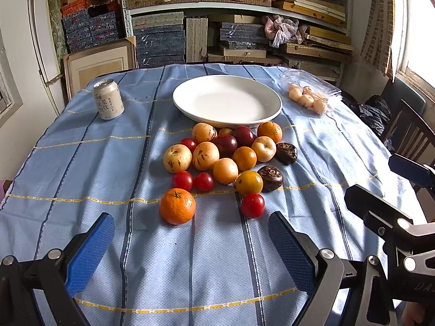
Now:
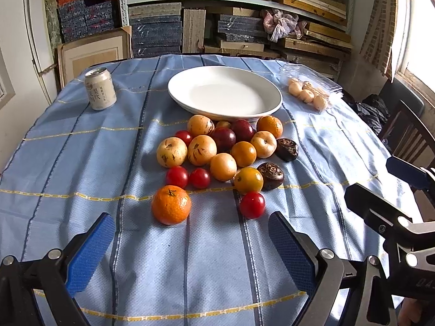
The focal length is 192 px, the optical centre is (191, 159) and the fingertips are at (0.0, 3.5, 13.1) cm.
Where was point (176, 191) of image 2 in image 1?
[182, 193]
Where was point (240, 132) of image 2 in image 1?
[241, 138]
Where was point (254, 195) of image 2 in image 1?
[254, 196]
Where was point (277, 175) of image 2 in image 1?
[276, 177]
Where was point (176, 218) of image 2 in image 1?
[182, 218]
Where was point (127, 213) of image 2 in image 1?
[137, 215]
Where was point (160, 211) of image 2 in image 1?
[167, 212]
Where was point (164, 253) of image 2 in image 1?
[171, 250]
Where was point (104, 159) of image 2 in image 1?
[114, 166]
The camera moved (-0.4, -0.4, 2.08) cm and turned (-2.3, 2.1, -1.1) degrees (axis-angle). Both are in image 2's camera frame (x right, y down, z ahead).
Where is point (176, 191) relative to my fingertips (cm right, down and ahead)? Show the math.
In image 1: (182, 193)
Lens distortion: small
With the camera's turn undone = (182, 193) rotated by (2.3, -2.1, 1.1) degrees = (174, 185)
Disparity in y = 185 - 191 = -6 px, too small to triangulate
Depth: about 21.3 cm
Right of the camera = (x - centre x) * depth / focal length = (176 - 191) * 21.3 / 192 = -1.7 cm
Down from the camera = (y - centre y) * depth / focal length = (191 - 159) * 21.3 / 192 = 3.6 cm
From the fingertips = (right, down, depth) - fingertips = (-1.7, 3.6, 21.3) - (0.0, 3.5, 13.1) = (-1.7, 0.1, 8.2) cm
Between the fingers? no
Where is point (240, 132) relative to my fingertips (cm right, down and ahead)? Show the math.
In image 1: (241, 138)
Lens distortion: small
With the camera's turn undone = (241, 138) rotated by (2.3, -2.1, 1.1) degrees = (234, 131)
Disparity in x = 234 - 240 = -6 px, too small to triangulate
Depth: about 30.0 cm
Right of the camera: about 7.9 cm
Down from the camera: about -4.4 cm
From the fingertips = (right, down, depth) - fingertips = (7.9, -4.4, 30.0) - (0.0, 3.5, 13.1) = (7.9, -7.9, 16.9) cm
Between the fingers? no
